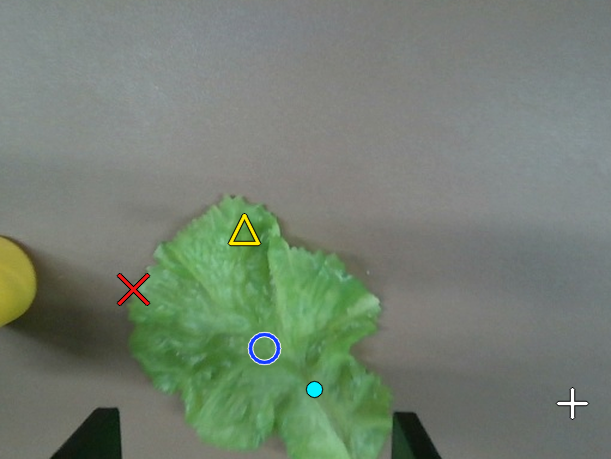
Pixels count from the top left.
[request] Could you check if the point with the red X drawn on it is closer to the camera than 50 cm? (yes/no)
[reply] yes
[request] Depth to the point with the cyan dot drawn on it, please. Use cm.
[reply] 23.1
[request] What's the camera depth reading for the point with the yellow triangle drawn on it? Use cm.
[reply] 22.1
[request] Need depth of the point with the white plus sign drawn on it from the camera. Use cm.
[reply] 24.8
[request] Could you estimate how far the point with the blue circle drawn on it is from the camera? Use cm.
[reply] 23.1
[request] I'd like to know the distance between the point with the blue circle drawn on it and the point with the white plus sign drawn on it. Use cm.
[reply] 16.9
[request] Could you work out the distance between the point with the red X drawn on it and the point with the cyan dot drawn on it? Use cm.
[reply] 10.6
